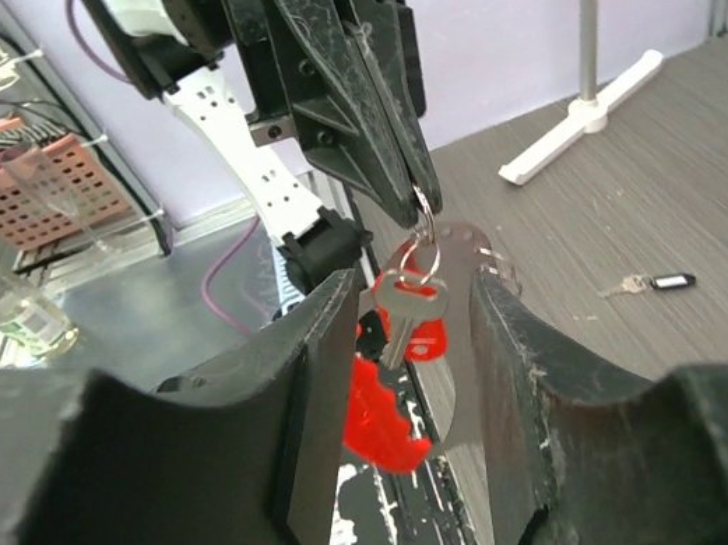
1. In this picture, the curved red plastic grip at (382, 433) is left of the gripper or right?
Relative to the end effector, the curved red plastic grip at (382, 433) falls on the left.
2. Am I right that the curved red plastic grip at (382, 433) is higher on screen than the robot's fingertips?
No.
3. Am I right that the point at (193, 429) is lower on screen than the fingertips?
Yes.
